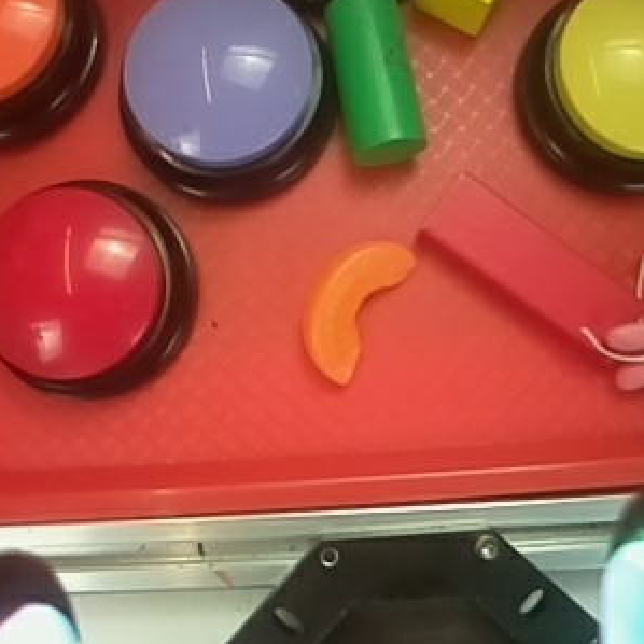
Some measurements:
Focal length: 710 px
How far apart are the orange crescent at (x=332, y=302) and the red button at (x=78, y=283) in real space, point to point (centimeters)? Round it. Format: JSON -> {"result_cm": 9}
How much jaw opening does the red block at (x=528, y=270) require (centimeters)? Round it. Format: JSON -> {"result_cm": 3}
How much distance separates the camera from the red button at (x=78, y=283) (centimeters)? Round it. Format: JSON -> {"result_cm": 25}
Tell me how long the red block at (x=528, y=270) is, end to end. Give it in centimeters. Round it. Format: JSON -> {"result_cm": 8}
